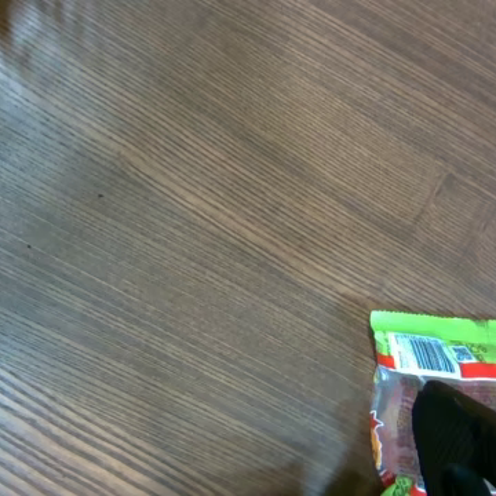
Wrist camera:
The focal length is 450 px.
- Okay, and how long is the barcode label at 420,353?
a: 0.037 m
b: 0.073 m
- a
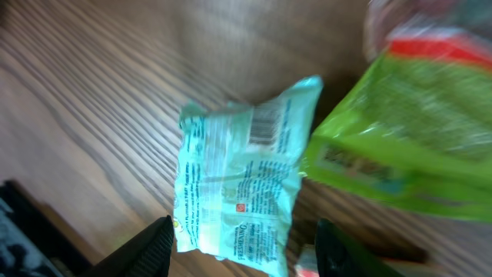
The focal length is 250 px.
- Okay, and how long is the barcode at 265,121?
a: 0.002 m
b: 0.010 m
c: 0.005 m
d: 0.021 m
- d
